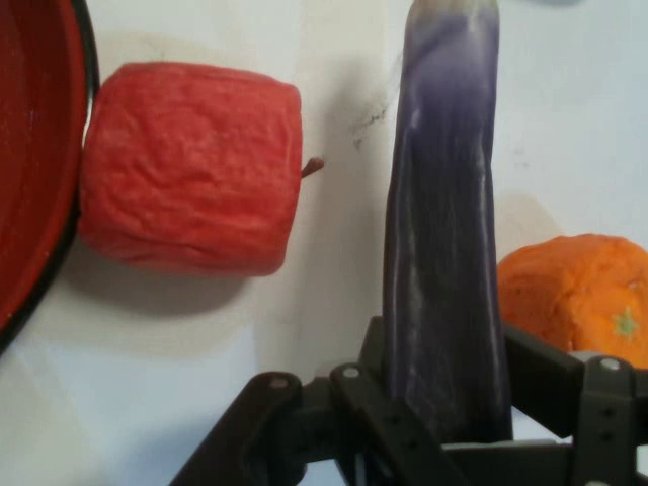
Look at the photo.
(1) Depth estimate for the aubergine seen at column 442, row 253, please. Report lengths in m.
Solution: 0.152 m
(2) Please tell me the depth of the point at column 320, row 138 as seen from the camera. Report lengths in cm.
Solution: 24.0 cm
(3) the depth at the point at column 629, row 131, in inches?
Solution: 11.0 in
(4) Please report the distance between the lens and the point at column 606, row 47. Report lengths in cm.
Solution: 28.2 cm
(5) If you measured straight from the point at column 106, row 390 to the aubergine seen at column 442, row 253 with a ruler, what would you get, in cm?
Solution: 12.8 cm
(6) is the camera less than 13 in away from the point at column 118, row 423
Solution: yes
